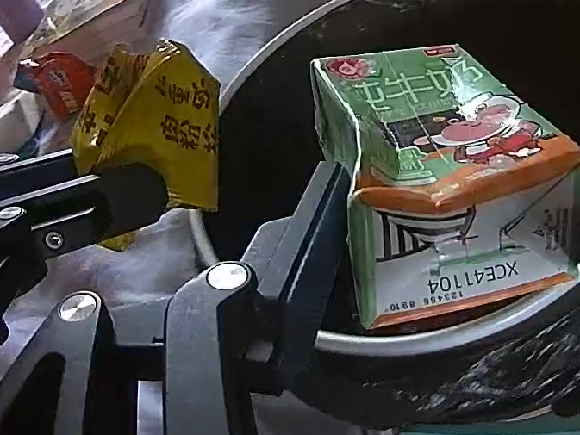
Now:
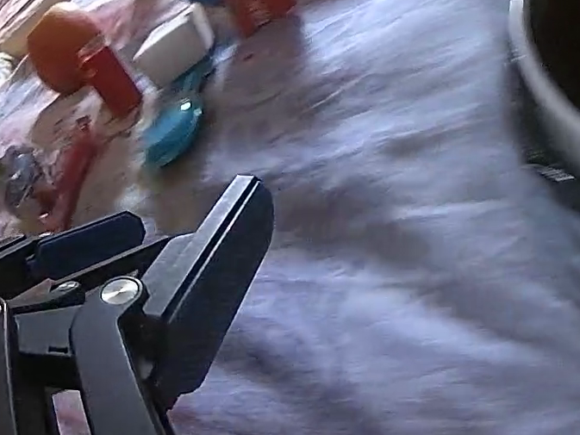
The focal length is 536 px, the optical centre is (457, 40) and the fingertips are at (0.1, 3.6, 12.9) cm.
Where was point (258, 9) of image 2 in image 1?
[69, 99]
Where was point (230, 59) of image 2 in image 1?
[48, 142]
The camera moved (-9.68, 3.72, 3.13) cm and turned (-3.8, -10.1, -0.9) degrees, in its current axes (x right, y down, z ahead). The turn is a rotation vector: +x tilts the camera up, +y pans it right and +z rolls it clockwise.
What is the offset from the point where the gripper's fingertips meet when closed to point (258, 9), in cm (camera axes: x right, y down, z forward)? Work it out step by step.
Match in image 1: (69, 99)
Lens distortion: too large to triangulate
Depth by eye ≈ 33.7 cm
Right of the camera ≈ -13.2 cm
Down from the camera ≈ -2.0 cm
Offset = (right, down, depth) − fingertips = (-13.2, -2.0, 33.7) − (0.1, 3.6, 12.9) = (-13.3, -5.6, 20.8) cm
Would the fingertips close on that exact spot? no
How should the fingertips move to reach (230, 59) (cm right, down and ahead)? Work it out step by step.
Match in image 1: (48, 142)
Lens distortion: too large to triangulate
Depth by eye ≈ 32.7 cm
Right of the camera ≈ -14.8 cm
Down from the camera ≈ 1.3 cm
Offset = (right, down, depth) − fingertips = (-14.8, 1.3, 32.7) − (0.1, 3.6, 12.9) = (-14.9, -2.3, 19.8) cm
Would the fingertips close on that exact spot? no
